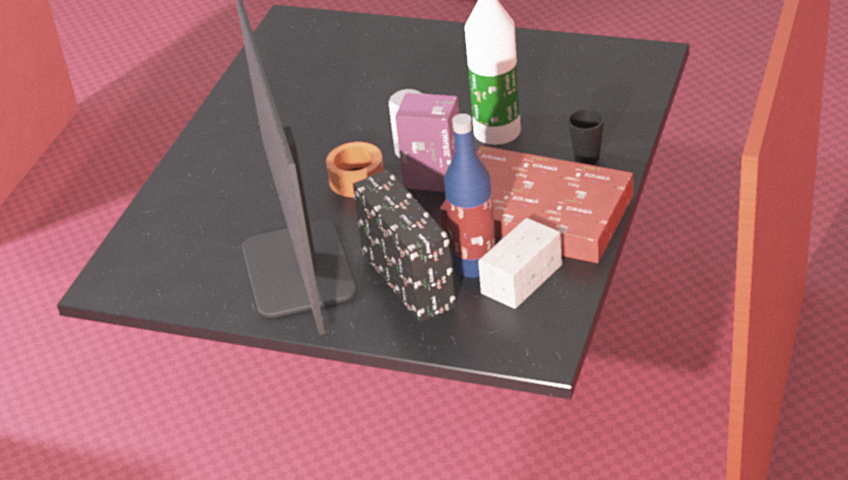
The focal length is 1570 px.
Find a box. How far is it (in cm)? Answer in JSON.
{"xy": [520, 262], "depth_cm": 256.9}
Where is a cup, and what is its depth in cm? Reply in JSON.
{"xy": [586, 135], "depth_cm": 282.1}
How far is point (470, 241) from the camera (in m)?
2.612
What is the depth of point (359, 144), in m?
2.906
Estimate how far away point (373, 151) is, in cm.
288.5
